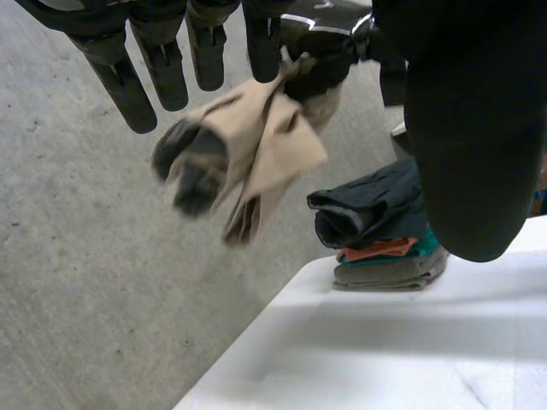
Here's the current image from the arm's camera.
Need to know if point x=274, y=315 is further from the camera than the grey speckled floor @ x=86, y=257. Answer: yes
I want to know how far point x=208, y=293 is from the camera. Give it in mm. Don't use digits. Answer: seven hundred forty-five millimetres
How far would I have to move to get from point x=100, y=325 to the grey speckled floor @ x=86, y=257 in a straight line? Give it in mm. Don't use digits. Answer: one hundred twenty-one millimetres
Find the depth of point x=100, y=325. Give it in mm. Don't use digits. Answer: five hundred eighty-one millimetres
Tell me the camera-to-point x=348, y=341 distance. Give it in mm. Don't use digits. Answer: five hundred fifty-three millimetres
